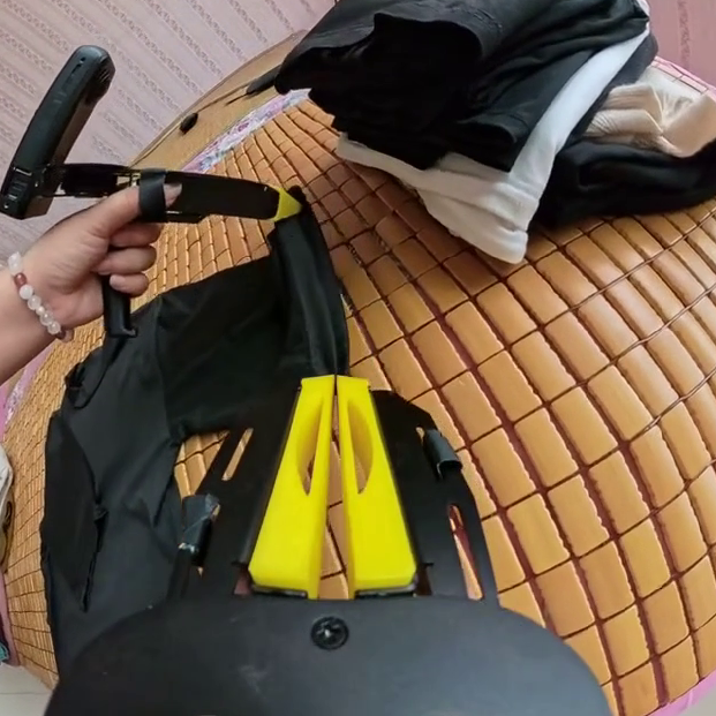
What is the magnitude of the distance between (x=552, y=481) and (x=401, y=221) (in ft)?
0.791

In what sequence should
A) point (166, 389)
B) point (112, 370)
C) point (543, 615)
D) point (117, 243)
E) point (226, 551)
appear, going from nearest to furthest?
point (226, 551), point (543, 615), point (117, 243), point (166, 389), point (112, 370)

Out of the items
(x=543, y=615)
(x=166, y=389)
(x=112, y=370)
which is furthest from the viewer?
(x=112, y=370)

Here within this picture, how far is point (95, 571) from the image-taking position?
0.866ft

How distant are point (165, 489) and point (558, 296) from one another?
0.368 m

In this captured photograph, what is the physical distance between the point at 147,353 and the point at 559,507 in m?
0.458

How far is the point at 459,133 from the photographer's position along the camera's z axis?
0.182m

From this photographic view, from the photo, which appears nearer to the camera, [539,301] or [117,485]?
[539,301]

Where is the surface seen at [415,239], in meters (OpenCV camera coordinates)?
(0.050, -0.103, 0.272)

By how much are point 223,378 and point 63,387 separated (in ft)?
1.897

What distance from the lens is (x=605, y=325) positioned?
0.585 ft

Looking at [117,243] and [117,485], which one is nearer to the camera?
[117,243]

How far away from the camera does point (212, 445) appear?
274 millimetres

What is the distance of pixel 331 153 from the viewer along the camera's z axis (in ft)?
1.277

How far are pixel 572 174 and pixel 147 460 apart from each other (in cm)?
44.2

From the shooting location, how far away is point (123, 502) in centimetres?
28.5

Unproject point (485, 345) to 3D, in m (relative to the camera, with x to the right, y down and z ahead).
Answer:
(0.085, -0.009, 0.210)

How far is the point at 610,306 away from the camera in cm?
18.1

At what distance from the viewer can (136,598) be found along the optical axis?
0.228m

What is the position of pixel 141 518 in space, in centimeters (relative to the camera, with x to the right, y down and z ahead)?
(-22.3, 16.3, 26.3)

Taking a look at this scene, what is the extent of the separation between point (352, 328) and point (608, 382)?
188 millimetres

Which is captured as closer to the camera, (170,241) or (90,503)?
(90,503)

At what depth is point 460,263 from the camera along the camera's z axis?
24.2 centimetres
